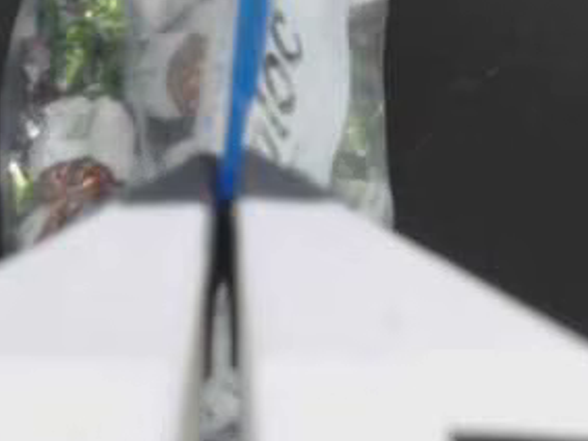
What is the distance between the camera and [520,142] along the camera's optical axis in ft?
1.02

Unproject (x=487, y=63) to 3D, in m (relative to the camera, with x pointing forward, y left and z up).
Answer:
(0.321, -0.046, 0.038)

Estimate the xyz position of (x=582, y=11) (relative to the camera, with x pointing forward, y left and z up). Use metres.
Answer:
(0.334, -0.072, 0.052)

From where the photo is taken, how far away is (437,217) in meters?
0.30

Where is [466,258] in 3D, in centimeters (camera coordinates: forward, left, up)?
(29.2, -3.7, -0.8)

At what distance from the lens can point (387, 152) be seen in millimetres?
303

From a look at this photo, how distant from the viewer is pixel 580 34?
33.0cm

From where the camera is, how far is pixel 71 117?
10.32 inches

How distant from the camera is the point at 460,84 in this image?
316 millimetres

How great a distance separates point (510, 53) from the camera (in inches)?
12.75

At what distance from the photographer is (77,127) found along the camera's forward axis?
0.26 m

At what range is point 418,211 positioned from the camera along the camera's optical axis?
0.973 ft
